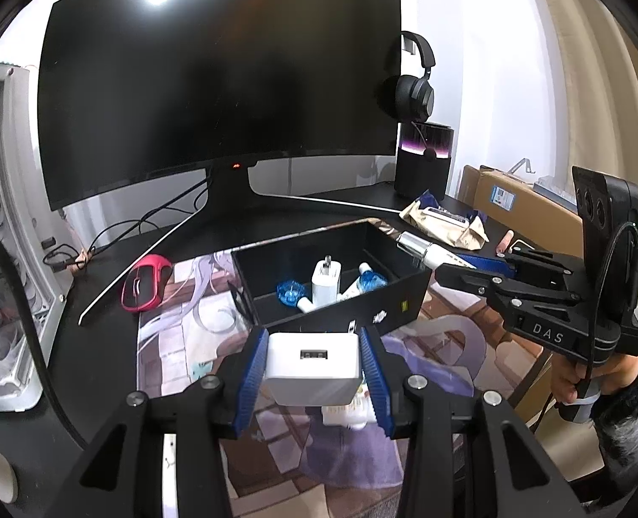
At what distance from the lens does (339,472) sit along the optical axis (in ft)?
0.467

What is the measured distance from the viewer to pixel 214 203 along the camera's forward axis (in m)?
0.491

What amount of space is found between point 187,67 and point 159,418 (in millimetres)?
370

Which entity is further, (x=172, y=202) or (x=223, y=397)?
(x=172, y=202)

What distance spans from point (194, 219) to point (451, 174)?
2.182ft

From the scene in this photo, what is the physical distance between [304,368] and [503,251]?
18.53 inches

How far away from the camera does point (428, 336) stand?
25.5 cm

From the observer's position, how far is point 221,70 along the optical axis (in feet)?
0.858

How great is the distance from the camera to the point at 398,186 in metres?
0.611

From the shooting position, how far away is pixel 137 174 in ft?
0.904

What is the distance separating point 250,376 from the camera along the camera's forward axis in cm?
8.4

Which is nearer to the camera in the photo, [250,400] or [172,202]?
[250,400]

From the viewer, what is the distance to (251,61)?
27.2cm

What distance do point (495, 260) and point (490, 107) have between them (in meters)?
0.774

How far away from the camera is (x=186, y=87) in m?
0.253

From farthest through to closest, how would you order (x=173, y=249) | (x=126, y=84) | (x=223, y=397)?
(x=173, y=249)
(x=126, y=84)
(x=223, y=397)

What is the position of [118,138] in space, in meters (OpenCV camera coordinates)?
(-0.261, -0.160, 0.237)

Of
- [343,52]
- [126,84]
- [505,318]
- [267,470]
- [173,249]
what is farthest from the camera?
[173,249]

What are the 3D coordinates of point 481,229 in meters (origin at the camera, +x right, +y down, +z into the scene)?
(0.301, -0.057, 0.413)

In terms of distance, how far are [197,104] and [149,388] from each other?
1.116 ft

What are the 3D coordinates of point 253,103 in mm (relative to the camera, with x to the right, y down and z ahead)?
(-90, -218, 308)

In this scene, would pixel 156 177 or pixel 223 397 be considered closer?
pixel 223 397

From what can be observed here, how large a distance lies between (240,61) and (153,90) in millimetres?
123
